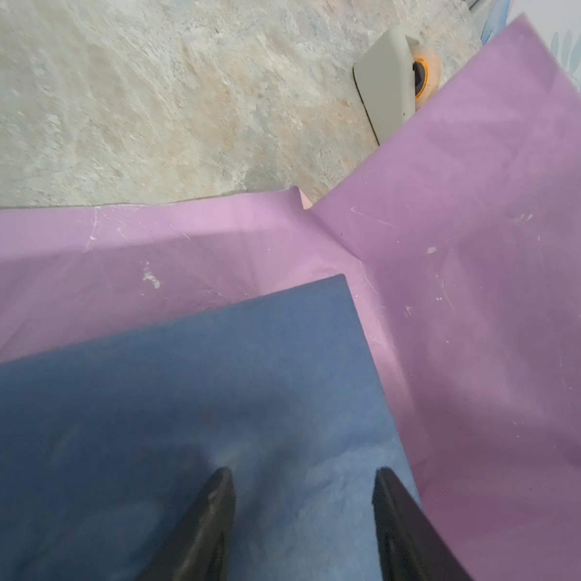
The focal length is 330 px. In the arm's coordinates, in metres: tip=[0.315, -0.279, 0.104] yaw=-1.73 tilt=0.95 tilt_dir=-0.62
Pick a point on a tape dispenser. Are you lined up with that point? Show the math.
Tape dispenser: pixel (389, 86)
Where the gripper would land, going straight down: (285, 473)
Error right in the image ≈ 0.119 m
Error up in the image ≈ 0.278 m
Image right, in the arm's axes = (cos(yaw), sin(yaw)) = (cos(-1.73), sin(-1.73)) = (-0.159, -0.987)
Image up, in the arm's axes = (-sin(yaw), cos(yaw)) = (0.987, -0.159)
Move = error right · image right + error up · image up = 0.119 · (-0.159, -0.987) + 0.278 · (0.987, -0.159) = (0.255, -0.162) m
Target = tip + move = (0.315, -0.279) + (0.255, -0.162) = (0.570, -0.441) m
Length of the move = √(0.255² + (-0.162)²) = 0.302 m
Lined up (within 0.02 m)? 0.302 ≥ 0.02, so no
